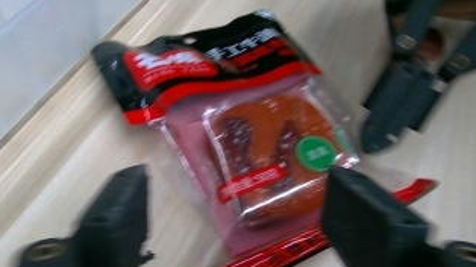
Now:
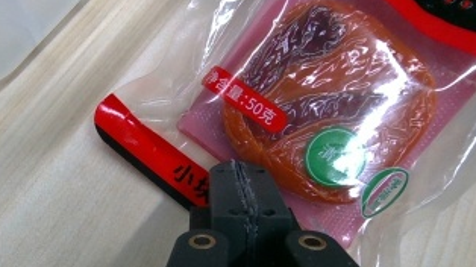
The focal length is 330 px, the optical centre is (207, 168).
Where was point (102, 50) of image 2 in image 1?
[23, 173]
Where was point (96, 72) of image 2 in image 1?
[16, 192]
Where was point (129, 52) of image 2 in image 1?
[46, 172]
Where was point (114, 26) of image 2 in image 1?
[35, 151]
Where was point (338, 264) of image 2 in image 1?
on the gripper
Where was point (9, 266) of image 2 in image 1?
out of view
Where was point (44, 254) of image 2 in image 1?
out of view
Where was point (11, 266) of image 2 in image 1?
out of view
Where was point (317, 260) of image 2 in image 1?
on the gripper
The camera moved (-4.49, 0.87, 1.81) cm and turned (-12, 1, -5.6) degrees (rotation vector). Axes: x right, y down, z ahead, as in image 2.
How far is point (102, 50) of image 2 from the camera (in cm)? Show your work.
In image 1: (23, 173)
Lens distortion: small
Corrected for the turn = (23, 173) rotated by (12, -1, 5.6) degrees = (14, 84)
Parallax in x = 14 - 102 = -88 px
Pixels from centre = 14 - 207 = -193 px
Depth = (focal length * move right - pixels from centre * move ahead) / parallax = (330 * (-4.49) - (-193) * 1.81) / (-88) = (-1481.7 - (-349.33)) / (-88) = -1132.37 / (-88) = 12.9 cm
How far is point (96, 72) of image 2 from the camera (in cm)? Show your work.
In image 1: (16, 192)
Lens distortion: small
Corrected for the turn = (16, 192) rotated by (12, -1, 5.6) degrees = (8, 103)
Parallax in x = 8 - 96 = -88 px
Pixels from centre = 8 - 207 = -199 px
Depth = (focal length * move right - pixels from centre * move ahead) / parallax = (330 * (-4.49) - (-199) * 1.81) / (-88) = (-1481.7 - (-360.19)) / (-88) = -1121.51 / (-88) = 12.7 cm
